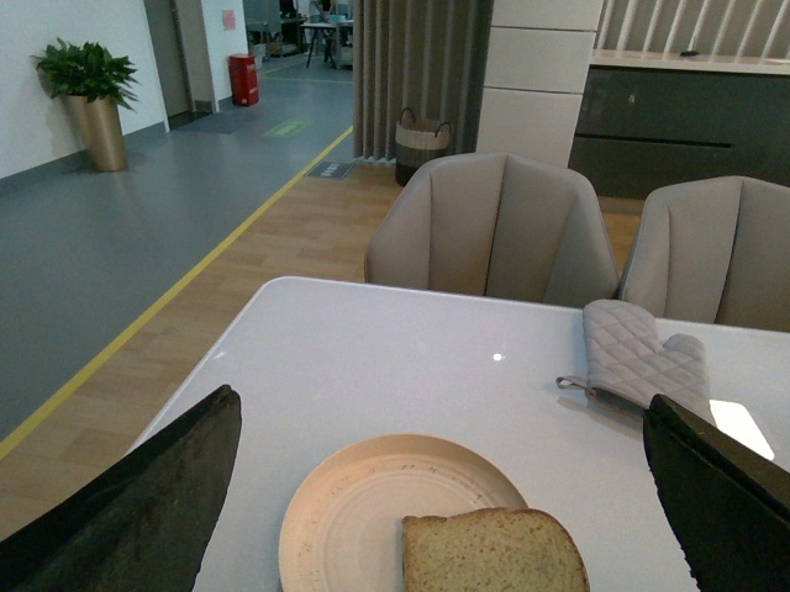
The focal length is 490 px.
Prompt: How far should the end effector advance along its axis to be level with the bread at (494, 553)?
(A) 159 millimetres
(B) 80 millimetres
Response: A

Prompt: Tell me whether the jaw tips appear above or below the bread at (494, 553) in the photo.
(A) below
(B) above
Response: B

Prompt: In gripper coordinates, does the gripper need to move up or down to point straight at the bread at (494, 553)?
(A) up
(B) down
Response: B

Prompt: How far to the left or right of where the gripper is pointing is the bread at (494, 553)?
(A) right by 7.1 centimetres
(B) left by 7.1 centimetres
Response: A

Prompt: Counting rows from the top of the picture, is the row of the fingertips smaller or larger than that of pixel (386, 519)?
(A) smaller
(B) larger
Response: A

